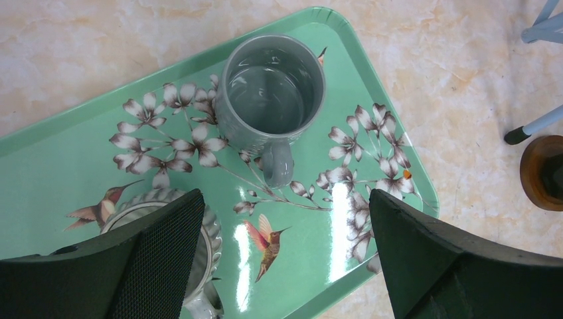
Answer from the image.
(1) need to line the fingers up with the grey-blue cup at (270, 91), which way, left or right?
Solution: left
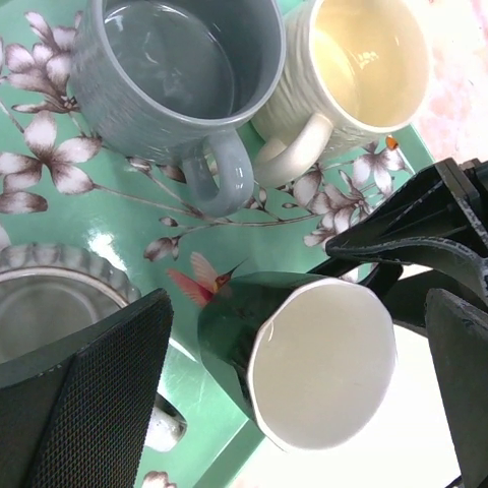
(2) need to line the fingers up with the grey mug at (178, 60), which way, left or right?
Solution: left
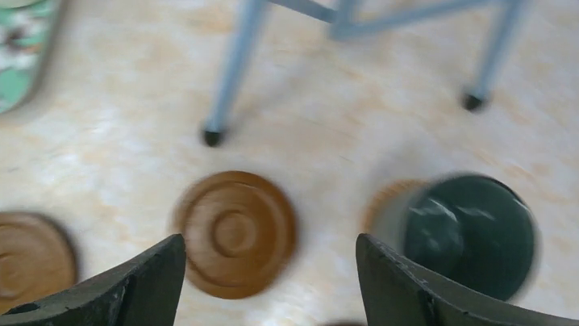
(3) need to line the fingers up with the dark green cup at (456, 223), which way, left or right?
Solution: right
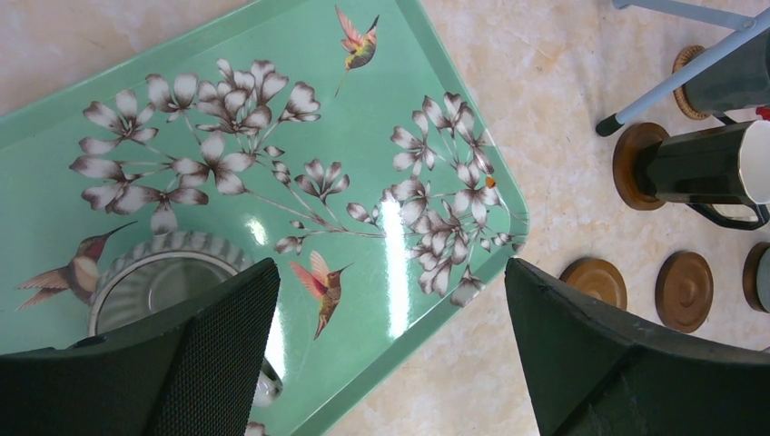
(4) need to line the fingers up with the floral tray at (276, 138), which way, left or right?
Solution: left
